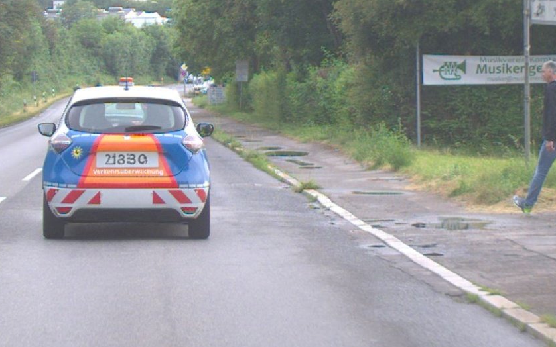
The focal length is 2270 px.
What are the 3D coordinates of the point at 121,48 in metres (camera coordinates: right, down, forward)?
(-1.51, -1.19, 21.76)

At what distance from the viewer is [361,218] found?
2656cm

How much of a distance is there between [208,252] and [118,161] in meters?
1.33

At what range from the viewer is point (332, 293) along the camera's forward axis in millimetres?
16990

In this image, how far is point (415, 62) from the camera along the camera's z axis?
5587cm

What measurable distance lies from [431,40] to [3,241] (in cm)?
3114

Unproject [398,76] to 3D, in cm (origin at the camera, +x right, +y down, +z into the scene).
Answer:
(290, -232, 5487)

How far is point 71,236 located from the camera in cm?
2210

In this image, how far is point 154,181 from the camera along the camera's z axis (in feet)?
71.5

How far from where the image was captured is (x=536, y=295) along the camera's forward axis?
1649 cm

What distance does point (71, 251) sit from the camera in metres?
21.3

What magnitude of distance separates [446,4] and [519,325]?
120 feet

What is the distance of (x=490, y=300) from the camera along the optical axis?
53.6ft

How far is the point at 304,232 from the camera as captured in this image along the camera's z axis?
24129 millimetres

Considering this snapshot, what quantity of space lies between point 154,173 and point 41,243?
1.27 metres

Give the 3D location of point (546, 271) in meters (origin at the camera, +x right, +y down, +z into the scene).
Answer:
(2.16, 0.79, 18.49)
